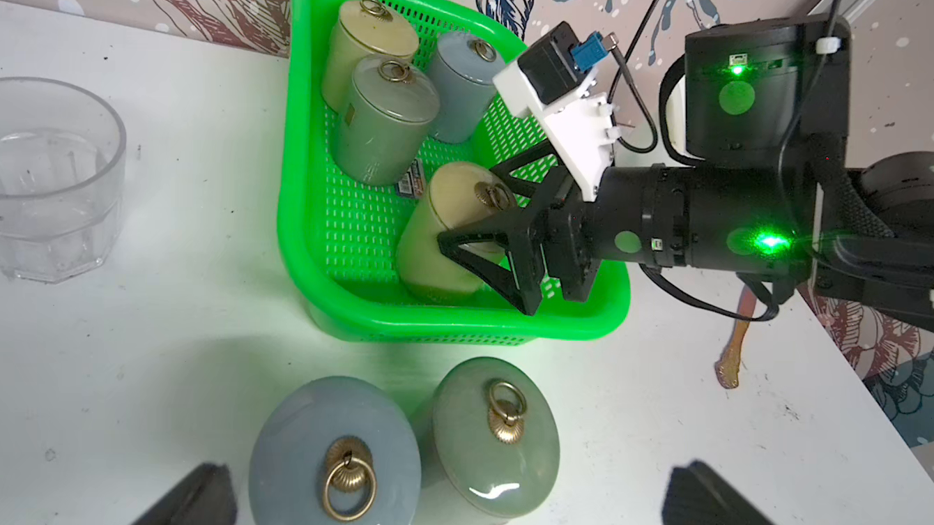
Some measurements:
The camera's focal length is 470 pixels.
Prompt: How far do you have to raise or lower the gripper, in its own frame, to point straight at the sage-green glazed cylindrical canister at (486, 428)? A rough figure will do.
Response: down 0.12m

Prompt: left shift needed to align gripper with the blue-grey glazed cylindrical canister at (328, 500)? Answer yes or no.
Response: yes

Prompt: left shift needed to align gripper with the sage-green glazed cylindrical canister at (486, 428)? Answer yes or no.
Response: no

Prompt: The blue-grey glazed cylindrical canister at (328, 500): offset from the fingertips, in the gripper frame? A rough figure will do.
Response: left 0.05m, down 0.10m, forward 0.06m

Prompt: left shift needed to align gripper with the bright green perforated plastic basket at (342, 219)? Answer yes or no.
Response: yes

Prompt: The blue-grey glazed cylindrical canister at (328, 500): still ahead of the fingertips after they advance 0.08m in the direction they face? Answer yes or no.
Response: no

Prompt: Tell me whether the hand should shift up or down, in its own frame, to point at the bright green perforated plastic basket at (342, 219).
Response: down

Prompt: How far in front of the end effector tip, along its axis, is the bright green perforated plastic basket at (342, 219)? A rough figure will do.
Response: 0.30m

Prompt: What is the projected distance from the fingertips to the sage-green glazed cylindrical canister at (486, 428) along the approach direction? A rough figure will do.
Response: 0.11m

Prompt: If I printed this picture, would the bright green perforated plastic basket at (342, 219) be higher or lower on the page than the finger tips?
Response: higher

